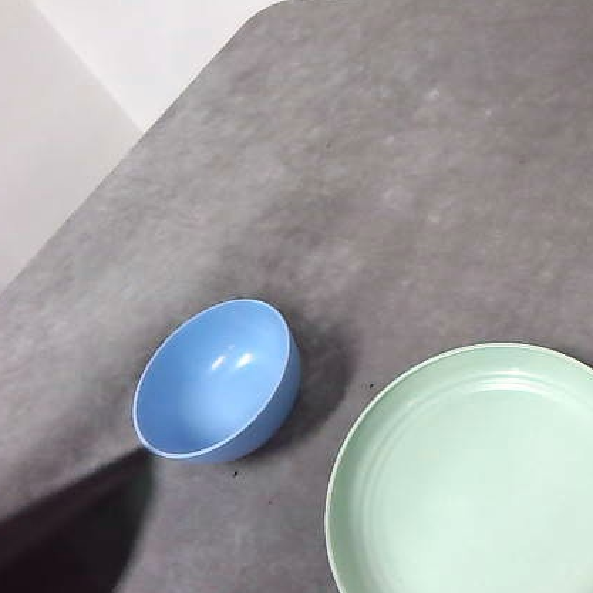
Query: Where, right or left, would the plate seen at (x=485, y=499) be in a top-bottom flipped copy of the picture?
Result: right
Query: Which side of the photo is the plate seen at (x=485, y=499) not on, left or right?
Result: left
